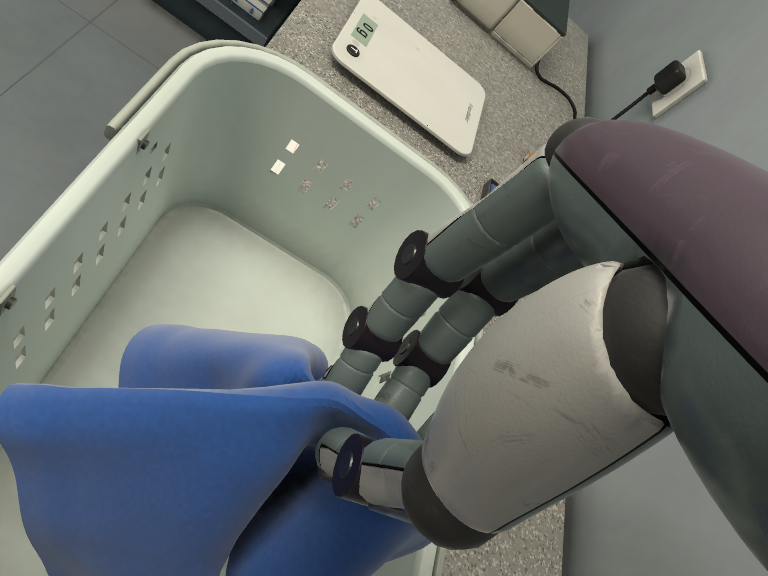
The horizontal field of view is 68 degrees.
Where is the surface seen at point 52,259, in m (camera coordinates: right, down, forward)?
(-0.157, -0.014, 0.272)

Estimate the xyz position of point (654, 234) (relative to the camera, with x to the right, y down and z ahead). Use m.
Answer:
(0.039, -0.008, 0.083)

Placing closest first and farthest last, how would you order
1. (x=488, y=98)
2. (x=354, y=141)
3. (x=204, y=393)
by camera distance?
1. (x=204, y=393)
2. (x=354, y=141)
3. (x=488, y=98)

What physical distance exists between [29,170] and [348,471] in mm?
1516

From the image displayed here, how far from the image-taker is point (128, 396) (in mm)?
170

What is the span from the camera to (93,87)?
1.563m

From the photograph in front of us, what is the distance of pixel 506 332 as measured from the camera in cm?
9.2

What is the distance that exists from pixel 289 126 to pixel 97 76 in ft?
4.718

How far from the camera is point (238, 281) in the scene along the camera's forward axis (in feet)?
1.608

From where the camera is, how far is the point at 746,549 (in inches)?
17.36

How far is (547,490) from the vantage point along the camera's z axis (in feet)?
0.305

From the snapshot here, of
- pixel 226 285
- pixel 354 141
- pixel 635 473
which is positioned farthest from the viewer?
pixel 635 473

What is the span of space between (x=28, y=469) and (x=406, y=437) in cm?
11.8

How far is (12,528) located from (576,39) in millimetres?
1232

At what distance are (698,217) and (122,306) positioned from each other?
422 millimetres

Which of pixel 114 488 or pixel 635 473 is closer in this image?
pixel 114 488

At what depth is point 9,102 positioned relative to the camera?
141.3 centimetres

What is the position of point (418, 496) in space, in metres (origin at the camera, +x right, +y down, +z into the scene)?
(0.007, 0.040, 0.110)

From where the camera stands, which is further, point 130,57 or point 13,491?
point 130,57

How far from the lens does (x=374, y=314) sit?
0.173 metres

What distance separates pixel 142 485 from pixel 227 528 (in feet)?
0.095

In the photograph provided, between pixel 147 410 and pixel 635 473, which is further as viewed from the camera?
pixel 635 473

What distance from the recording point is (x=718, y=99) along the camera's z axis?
76.4 cm
